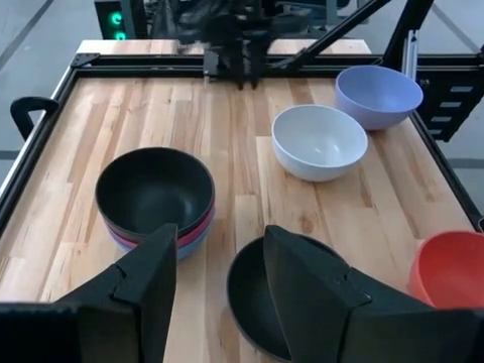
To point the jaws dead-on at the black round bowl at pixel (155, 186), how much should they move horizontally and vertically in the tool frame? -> Left by 7.3 cm, down by 11.4 cm
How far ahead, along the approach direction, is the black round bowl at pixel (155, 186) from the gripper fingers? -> 36.4 cm
